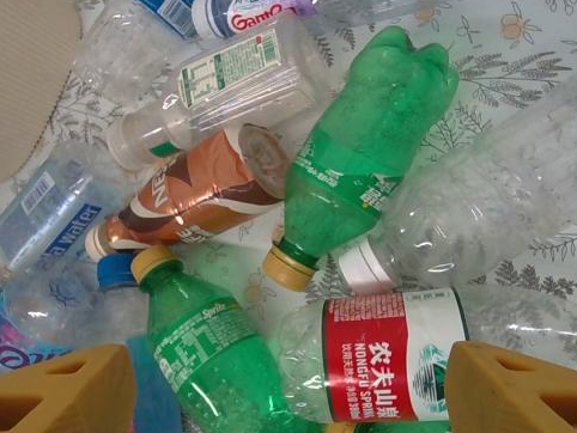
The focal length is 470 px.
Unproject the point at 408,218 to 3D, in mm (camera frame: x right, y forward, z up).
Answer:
(60, 237, -1)

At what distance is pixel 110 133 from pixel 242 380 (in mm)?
202

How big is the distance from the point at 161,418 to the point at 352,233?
166 mm

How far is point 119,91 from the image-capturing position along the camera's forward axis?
0.36 meters

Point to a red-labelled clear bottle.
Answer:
(394, 358)

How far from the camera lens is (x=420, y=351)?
0.21 meters

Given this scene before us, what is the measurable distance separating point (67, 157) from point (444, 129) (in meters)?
0.27

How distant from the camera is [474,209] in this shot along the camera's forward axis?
22.2cm

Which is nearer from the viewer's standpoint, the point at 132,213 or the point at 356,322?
the point at 356,322

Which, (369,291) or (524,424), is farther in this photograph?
(369,291)

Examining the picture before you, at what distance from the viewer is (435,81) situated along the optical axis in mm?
253

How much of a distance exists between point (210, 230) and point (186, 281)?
0.04m

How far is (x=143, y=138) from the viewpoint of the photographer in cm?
33.4

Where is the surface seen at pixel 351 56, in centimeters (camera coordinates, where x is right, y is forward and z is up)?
(4.4, 32.8, 11.3)

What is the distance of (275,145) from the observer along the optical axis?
0.30 meters

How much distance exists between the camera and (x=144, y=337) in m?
0.31

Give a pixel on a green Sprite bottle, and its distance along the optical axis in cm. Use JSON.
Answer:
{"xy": [208, 382], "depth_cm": 26.2}

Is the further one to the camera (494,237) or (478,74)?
(478,74)

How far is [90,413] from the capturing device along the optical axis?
77 mm
